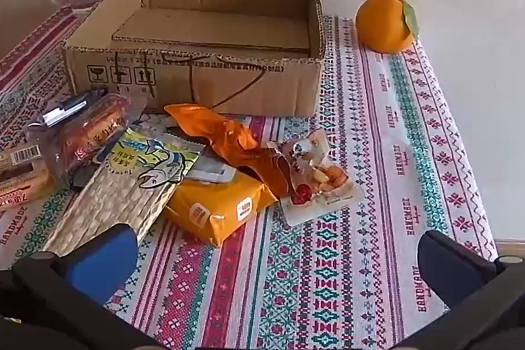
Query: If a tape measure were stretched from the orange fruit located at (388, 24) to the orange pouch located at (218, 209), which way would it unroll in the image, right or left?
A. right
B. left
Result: B.
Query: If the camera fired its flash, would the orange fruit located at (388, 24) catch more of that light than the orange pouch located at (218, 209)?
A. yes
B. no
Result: B.
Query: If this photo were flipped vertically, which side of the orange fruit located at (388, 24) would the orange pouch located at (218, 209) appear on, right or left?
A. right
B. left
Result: B.
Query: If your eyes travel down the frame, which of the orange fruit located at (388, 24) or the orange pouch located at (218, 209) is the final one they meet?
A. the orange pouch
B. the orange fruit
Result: A.
